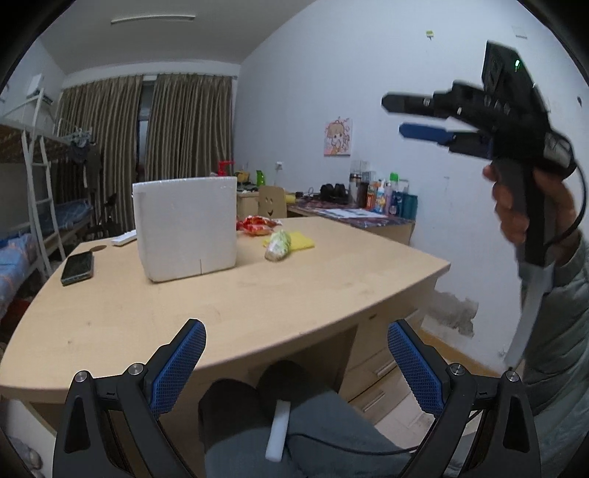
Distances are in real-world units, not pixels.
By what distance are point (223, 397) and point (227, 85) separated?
4.368 metres

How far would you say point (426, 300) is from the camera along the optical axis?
1.682ft

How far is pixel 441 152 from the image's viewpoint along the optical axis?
96.1 centimetres

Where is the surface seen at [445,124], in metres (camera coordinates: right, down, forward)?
(0.814, -0.716, 0.887)

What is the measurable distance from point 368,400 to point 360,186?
1.182m

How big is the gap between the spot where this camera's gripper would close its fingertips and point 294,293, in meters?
0.205

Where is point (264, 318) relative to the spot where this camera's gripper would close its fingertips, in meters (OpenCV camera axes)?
(-0.038, 0.043, 0.140)

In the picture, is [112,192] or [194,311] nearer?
[194,311]

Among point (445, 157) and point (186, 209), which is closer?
point (186, 209)

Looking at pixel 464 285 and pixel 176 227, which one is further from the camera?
pixel 464 285

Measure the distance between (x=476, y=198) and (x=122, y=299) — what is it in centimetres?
137.4

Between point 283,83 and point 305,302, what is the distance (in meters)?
2.664

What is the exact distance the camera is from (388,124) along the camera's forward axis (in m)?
1.191

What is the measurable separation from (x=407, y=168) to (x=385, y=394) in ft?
3.920

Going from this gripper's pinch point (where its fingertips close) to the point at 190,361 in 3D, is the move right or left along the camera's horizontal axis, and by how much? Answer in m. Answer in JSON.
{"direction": "left", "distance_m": 0.048}

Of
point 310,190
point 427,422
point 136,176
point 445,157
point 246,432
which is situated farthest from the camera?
point 136,176

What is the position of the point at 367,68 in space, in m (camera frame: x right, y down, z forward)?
(0.519, -1.358, 1.163)

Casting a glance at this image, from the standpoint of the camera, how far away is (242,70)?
9.619 ft

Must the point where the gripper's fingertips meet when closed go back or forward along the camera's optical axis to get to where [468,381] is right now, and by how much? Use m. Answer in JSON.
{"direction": "back", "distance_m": 0.077}

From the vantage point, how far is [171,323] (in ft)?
0.771

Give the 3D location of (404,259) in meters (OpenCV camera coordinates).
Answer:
(0.271, 0.009, 0.526)

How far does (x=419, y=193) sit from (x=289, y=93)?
1792 mm

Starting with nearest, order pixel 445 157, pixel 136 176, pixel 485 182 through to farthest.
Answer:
pixel 485 182 → pixel 445 157 → pixel 136 176

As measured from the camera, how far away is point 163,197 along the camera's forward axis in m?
0.287

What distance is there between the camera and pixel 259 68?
2.430 metres

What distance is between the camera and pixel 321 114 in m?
1.670

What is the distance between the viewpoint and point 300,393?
0.336m
